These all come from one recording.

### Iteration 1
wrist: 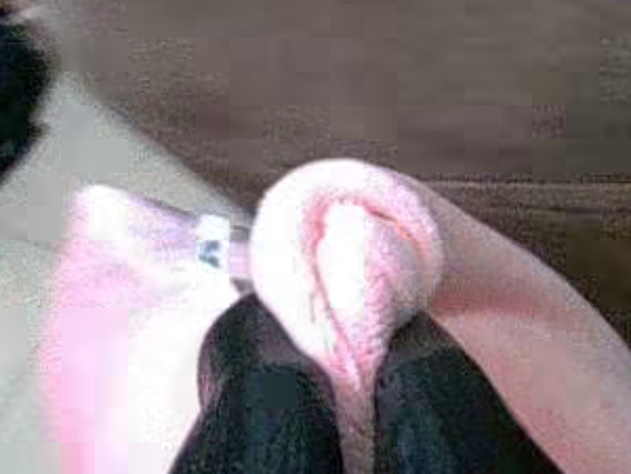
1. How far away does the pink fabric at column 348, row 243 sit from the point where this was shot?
About 8.4 cm.

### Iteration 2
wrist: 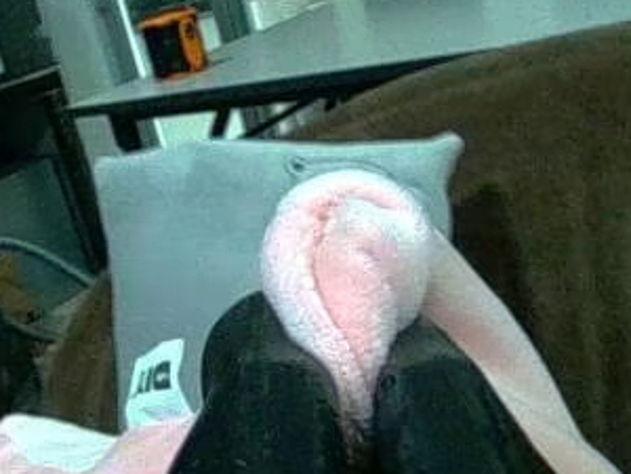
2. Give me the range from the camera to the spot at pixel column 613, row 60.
About 66.0 cm.
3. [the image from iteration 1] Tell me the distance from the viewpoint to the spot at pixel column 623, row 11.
About 14.0 cm.
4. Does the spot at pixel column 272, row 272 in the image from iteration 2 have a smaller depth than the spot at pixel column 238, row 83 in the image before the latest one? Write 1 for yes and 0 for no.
1
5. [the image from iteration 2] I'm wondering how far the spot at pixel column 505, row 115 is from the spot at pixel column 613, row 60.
About 8.7 cm.
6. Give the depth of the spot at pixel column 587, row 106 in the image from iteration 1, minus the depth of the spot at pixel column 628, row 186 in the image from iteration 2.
-47.2 cm.
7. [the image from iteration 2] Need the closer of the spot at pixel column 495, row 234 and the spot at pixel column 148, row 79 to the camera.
The spot at pixel column 495, row 234.
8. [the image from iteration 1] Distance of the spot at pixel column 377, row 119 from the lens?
About 18.6 cm.
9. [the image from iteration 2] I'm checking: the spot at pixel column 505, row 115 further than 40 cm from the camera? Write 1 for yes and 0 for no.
1
